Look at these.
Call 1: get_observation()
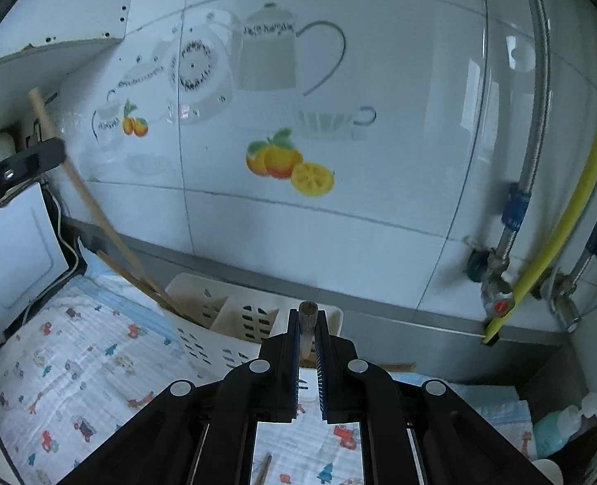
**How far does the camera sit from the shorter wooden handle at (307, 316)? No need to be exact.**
About 108mm

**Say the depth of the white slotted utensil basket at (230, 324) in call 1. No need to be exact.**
About 276mm

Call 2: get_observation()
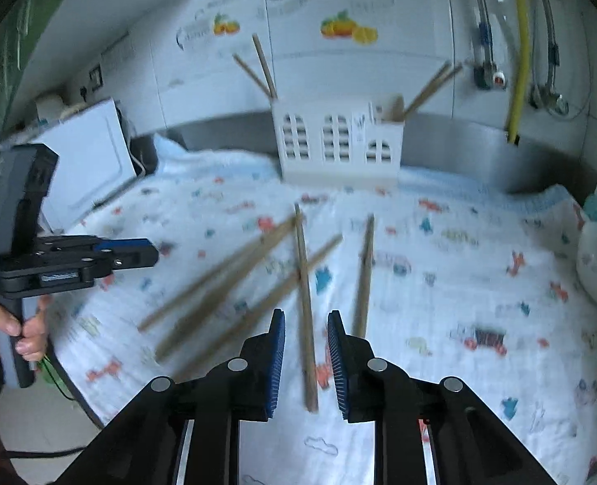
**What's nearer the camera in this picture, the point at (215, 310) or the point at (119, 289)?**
The point at (215, 310)

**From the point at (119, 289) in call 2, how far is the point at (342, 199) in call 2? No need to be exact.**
About 321mm

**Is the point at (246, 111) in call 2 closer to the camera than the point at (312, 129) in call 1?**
No

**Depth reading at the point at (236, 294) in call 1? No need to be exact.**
About 277mm

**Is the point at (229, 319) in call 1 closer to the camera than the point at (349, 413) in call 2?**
No

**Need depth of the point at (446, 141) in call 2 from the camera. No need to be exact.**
About 357mm

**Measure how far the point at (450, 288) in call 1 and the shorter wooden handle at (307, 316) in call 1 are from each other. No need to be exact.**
About 240mm

